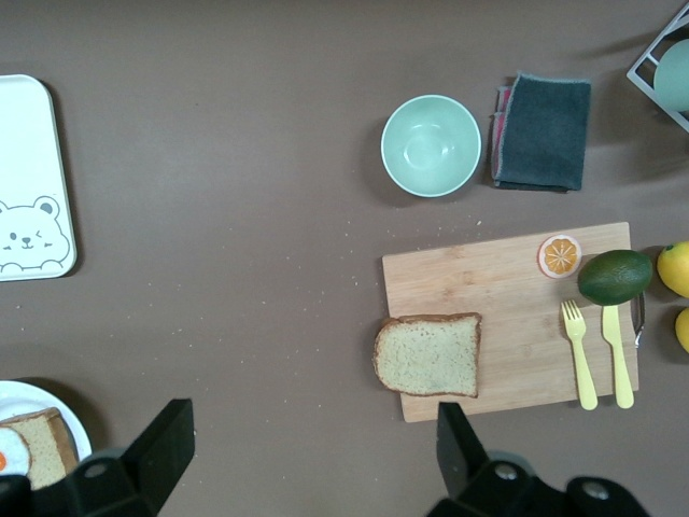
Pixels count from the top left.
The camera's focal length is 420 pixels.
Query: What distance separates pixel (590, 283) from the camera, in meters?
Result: 0.512
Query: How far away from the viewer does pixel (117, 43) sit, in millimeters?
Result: 541
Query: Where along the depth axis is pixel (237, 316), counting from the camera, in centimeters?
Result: 58.4
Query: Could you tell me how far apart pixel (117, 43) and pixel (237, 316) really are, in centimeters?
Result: 39.3
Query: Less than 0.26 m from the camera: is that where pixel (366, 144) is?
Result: No
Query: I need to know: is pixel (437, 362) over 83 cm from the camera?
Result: No
